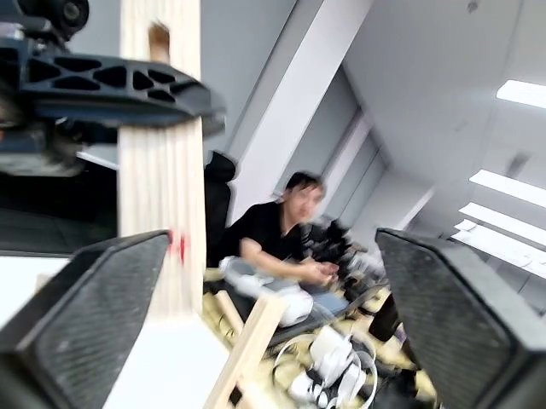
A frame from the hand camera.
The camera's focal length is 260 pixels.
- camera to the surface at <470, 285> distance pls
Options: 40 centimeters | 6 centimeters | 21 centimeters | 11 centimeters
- 6 centimeters
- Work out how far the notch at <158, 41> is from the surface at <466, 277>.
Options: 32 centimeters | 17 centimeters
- 17 centimeters
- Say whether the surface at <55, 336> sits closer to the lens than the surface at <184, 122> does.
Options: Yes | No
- Yes
